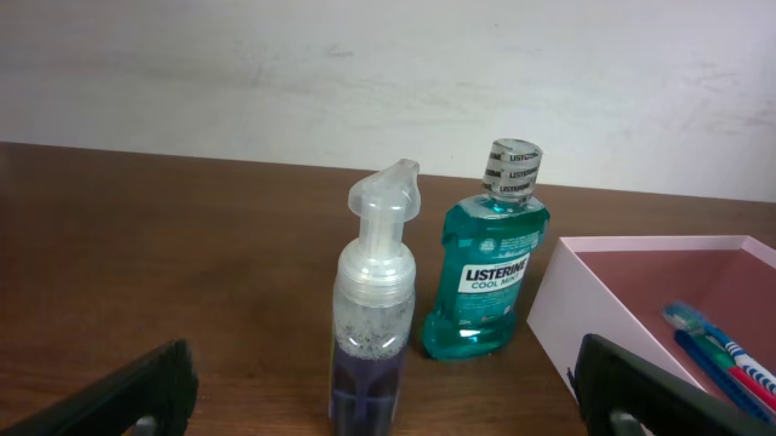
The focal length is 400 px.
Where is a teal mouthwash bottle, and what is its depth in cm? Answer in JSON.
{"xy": [497, 219], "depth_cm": 24.6}
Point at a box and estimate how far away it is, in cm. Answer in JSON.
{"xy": [618, 276], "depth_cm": 33.0}
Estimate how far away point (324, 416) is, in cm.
26.2
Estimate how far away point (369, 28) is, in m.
0.525
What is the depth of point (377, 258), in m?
0.195
